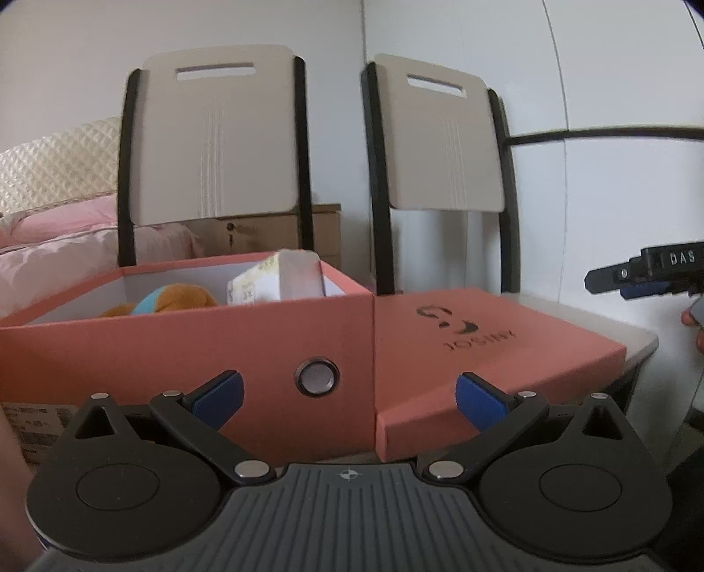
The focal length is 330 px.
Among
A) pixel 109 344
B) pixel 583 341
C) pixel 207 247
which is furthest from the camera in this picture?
pixel 207 247

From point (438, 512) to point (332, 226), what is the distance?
0.996m

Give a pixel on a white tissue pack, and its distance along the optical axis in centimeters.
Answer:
[281,281], 30.7 centimeters

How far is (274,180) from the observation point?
19.87 inches

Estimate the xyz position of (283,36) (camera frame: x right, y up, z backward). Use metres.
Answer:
(-0.298, 1.178, -1.137)

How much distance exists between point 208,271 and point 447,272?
0.717m

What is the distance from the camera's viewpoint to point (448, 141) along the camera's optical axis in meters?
0.577

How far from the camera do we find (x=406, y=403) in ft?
0.718

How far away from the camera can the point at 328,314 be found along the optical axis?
186 mm

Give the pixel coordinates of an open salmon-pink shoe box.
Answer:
[185, 347]

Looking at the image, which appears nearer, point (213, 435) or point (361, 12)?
point (213, 435)

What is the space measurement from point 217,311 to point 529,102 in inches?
28.79

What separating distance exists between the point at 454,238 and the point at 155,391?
0.880 m

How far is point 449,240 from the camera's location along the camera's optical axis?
0.939 metres

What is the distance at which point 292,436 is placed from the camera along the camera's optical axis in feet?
0.647

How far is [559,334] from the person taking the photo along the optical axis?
317 mm

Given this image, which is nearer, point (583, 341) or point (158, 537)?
point (158, 537)

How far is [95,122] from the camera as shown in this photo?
892 mm

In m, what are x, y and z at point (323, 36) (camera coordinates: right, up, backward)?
(-0.117, 1.215, -1.190)
